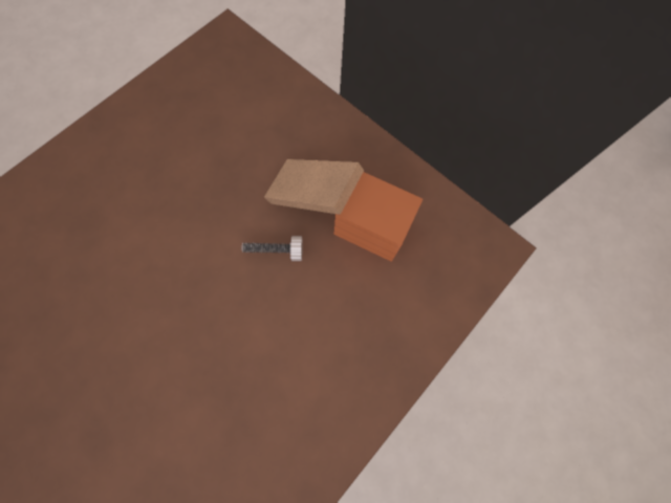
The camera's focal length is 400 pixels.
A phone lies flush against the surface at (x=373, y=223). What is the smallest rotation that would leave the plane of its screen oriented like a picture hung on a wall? Approx. 90 deg
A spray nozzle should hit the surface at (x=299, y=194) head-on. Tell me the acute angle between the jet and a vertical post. Approx. 35 deg
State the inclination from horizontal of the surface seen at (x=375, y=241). Approx. 90 deg
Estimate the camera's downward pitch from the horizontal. Approx. 72 deg
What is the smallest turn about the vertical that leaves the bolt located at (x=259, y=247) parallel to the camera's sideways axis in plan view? Approx. 0 deg
